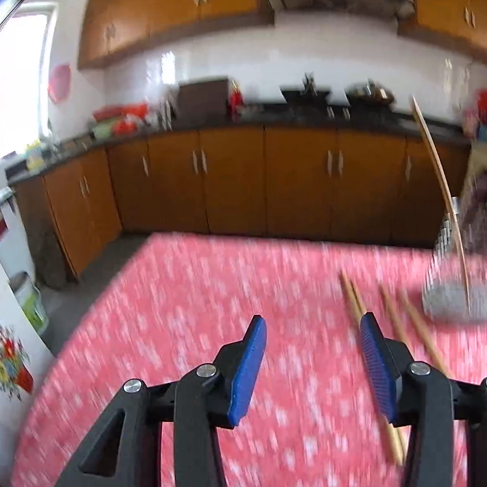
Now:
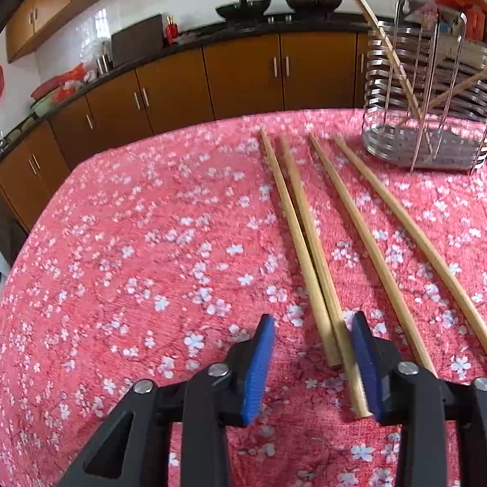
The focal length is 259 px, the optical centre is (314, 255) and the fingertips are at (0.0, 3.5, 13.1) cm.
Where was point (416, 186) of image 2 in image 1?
[455, 343]
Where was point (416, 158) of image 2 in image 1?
[458, 317]
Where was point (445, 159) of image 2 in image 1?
[478, 315]
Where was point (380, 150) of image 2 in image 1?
[433, 310]
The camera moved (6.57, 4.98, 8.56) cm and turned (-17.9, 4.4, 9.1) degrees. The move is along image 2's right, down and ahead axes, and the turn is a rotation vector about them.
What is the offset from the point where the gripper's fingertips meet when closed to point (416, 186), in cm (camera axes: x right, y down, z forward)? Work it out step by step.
Match in image 1: (455, 343)
Lens distortion: too large to triangulate
Estimated depth ~ 20.4 cm
Right of the camera ~ 8.8 cm
Down from the camera ~ -5.9 cm
From the fingertips = (right, down, depth) - fingertips = (8.8, -5.9, 20.4) - (0.0, 3.5, 13.1) = (8.8, -9.4, 7.3) cm
Between the fingers? no
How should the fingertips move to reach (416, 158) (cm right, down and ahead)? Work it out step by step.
Match in image 1: (458, 317)
Lens distortion: too large to triangulate
Estimated depth ~ 21.7 cm
Right of the camera ~ 9.6 cm
Down from the camera ~ -9.1 cm
From the fingertips = (right, down, depth) - fingertips = (9.6, -9.1, 21.7) - (0.0, 3.5, 13.1) = (9.6, -12.6, 8.6) cm
Between the fingers? no
